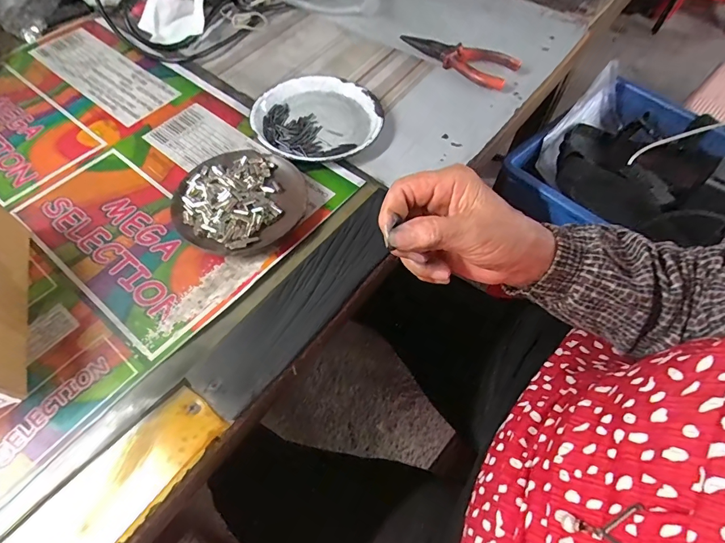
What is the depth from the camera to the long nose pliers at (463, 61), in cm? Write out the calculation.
Opposite edges: (406, 35), (513, 70)
Real span across the line of sight ~ 13.7 cm
Span in the image = sqrt((513 - 406)**2 + (70 - 35)**2) = 113 px
Focal length ~ 400 px
Depth = focal length * real span / span in the image = 400 * 13.7 / 113 = 48.5 cm
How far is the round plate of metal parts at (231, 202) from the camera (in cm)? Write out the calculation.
Opposite edges: (171, 200), (308, 200)
Real span across the line of sight ~ 12.2 cm
Span in the image = 308 - 171 = 137 px
Depth = focal length * real span / span in the image = 400 * 12.2 / 137 = 35.6 cm
